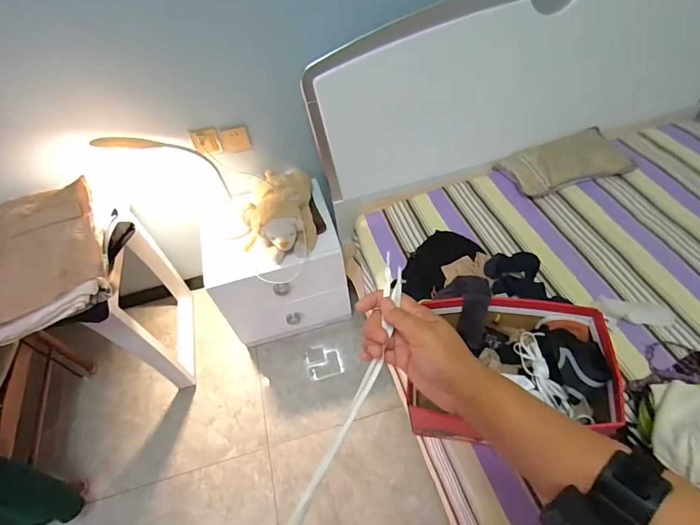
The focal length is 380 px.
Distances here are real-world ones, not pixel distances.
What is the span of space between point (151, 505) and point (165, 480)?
74mm

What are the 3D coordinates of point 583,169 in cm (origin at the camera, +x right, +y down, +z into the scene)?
(83.9, -33.5, 138.1)

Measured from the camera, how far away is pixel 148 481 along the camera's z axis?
1291 millimetres

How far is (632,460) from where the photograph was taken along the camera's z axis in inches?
11.38

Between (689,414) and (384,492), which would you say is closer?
(689,414)

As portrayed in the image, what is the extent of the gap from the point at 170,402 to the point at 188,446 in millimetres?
206

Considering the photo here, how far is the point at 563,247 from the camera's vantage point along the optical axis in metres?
1.231

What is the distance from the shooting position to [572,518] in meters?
0.270

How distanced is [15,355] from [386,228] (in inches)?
47.21

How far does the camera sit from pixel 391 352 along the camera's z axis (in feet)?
1.365

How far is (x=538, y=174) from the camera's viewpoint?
136.3 cm

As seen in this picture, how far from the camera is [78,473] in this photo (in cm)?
134.1

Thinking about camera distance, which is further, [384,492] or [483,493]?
[384,492]

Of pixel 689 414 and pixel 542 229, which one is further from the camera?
pixel 542 229

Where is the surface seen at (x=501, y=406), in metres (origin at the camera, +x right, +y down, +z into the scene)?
(0.131, 0.125, 0.332)

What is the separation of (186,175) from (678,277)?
1.582 m

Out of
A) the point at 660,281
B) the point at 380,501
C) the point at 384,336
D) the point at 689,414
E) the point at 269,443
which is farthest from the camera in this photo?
the point at 269,443

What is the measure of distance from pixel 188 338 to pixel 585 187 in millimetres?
1650

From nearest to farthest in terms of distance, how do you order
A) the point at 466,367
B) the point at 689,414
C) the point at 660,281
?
the point at 466,367 < the point at 689,414 < the point at 660,281

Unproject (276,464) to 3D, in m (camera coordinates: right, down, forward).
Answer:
(-0.253, 0.692, 1.315)

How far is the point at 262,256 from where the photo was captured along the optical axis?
4.180ft

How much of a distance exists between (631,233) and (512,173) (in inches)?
16.74

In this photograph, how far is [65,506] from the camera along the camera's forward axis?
1.167 m
